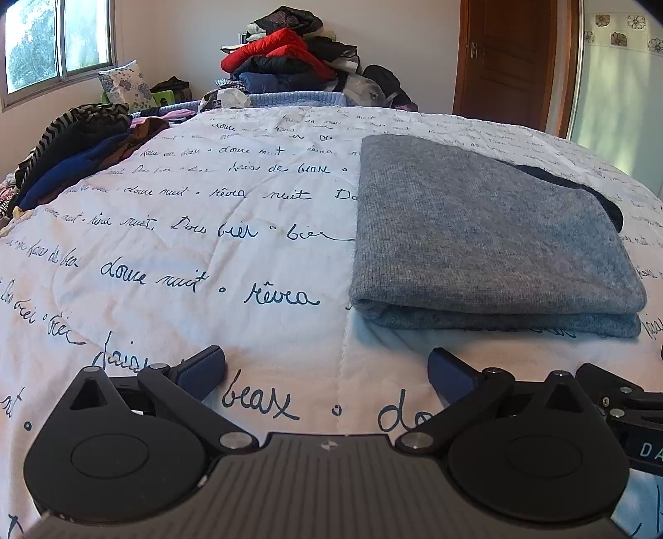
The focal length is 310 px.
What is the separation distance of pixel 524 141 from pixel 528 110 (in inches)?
89.02

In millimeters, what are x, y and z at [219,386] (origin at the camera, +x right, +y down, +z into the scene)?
(-50, 51, 133)

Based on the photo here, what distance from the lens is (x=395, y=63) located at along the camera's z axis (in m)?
1.97

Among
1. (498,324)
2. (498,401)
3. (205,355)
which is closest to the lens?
(498,401)

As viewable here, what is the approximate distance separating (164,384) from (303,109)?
0.70 meters

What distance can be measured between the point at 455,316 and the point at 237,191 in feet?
0.78

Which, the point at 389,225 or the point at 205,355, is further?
the point at 389,225

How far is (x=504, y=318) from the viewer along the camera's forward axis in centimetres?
14.6

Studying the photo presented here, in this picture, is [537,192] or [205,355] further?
[537,192]

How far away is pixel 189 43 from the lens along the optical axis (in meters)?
1.94

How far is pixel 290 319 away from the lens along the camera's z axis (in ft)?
0.54

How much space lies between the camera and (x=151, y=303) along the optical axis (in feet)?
0.56

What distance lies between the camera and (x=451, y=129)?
0.54 metres

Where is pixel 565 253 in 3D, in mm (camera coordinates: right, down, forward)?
(168, -17, 169)

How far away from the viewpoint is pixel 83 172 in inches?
14.11

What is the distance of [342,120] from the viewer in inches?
21.73

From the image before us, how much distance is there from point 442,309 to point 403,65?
8.387ft

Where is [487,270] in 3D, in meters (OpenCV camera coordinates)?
(0.088, -0.004, 0.153)

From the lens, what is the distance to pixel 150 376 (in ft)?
0.28

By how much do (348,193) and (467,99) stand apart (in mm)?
2505

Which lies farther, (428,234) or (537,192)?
(537,192)

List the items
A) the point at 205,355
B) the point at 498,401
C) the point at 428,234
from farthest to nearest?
1. the point at 428,234
2. the point at 205,355
3. the point at 498,401

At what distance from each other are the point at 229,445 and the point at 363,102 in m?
2.12
